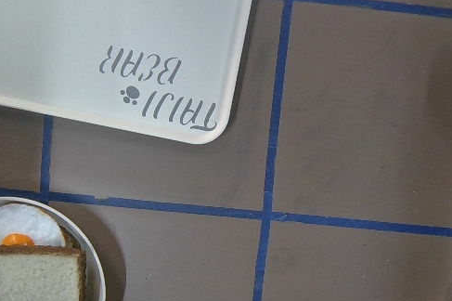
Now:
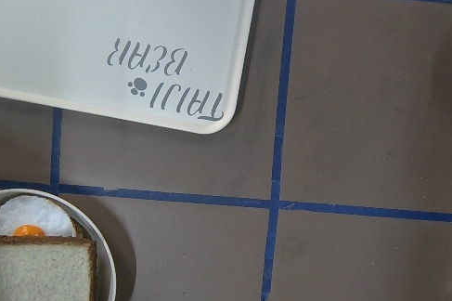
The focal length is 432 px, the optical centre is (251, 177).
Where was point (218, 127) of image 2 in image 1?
[211, 138]
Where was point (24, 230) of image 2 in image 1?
[13, 239]
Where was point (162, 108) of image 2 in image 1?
[155, 117]
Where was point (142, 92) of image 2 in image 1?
[134, 100]
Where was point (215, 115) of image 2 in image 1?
[208, 125]
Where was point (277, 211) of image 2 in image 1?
[270, 222]
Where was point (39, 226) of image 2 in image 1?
[28, 235]
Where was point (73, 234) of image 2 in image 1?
[63, 243]
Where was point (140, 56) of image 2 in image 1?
[133, 64]
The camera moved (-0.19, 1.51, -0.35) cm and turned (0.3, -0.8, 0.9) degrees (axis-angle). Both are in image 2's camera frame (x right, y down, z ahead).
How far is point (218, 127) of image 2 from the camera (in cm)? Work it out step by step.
Match in image 1: (211, 138)
Lens distortion: small
With the camera's turn undone = (211, 138) rotated by (-0.3, 0.8, -0.9) degrees = (217, 141)
Parallax in y = 141 - 127 = 14 px
Pixels from centre = 141 - 177 = -36 px
Depth = (focal length * move down - pixels from centre * move ahead) / parallax = (432 * 1.51 - (-36) * (-0.35)) / 14 = (652.32 - 12.6) / 14 = 639.72 / 14 = 45.7 cm
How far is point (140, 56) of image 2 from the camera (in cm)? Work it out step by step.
Match in image 1: (133, 64)
Lens distortion: small
With the camera's turn undone = (133, 64) rotated by (-0.3, 0.8, -0.9) degrees = (138, 69)
Parallax in y = 69 - 56 = 13 px
Pixels from centre = 69 - 177 = -108 px
Depth = (focal length * move down - pixels from centre * move ahead) / parallax = (432 * 1.51 - (-108) * (-0.35)) / 13 = (652.32 - 37.8) / 13 = 614.52 / 13 = 47.3 cm
